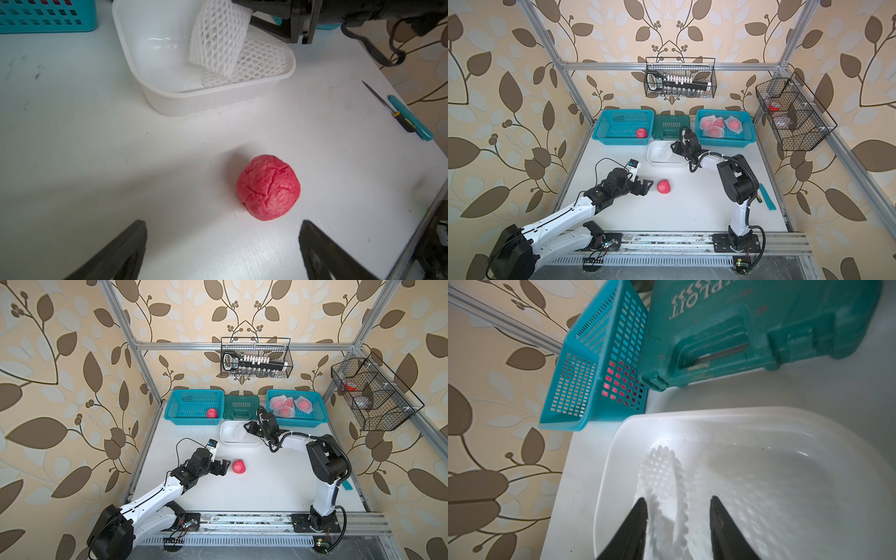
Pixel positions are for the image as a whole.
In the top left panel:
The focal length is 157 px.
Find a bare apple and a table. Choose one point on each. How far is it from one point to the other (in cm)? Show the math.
Bare apple: pixel (268, 188), depth ≈ 16.5 cm
Table: pixel (97, 157), depth ≈ 17.7 cm
Offset across the image ≈ 19.3 cm
Depth offset = 17.7 − 16.5 = 1.2 cm
Total distance = √(offset across the image² + depth offset²) = √(19.3² + 1.2²) = 19.3 cm
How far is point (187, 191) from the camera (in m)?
0.194
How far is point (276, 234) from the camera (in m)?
0.210
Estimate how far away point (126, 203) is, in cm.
17.1
